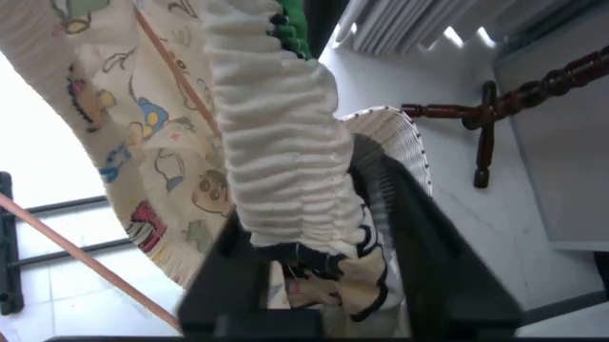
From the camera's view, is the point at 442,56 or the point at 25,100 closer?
the point at 25,100

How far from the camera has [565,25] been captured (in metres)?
1.062

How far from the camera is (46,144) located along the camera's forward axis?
0.915m

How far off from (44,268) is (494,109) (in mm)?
1478

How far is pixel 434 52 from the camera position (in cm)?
126.7

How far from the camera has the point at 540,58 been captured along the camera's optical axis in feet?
3.728

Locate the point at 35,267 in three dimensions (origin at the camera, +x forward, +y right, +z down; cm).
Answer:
(88.9, -78.3, 28.1)

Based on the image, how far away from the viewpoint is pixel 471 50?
1302 mm

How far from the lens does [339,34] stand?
1.121 metres

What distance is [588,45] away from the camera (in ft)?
3.238

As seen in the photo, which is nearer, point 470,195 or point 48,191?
point 48,191

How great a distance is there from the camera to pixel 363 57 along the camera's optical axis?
1.195m

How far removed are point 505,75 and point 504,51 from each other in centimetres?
14.3

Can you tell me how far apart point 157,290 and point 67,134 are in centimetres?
55.4

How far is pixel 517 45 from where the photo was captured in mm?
1275

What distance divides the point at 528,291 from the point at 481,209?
0.369 metres

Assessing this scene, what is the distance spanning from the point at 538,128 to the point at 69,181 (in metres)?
1.671

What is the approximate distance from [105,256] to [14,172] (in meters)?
0.357

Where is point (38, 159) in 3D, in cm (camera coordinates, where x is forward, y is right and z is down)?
(90.8, -79.0, -3.7)

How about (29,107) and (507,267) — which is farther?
(507,267)

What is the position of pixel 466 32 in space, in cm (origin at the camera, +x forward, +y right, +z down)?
(121.8, 65.0, -55.3)
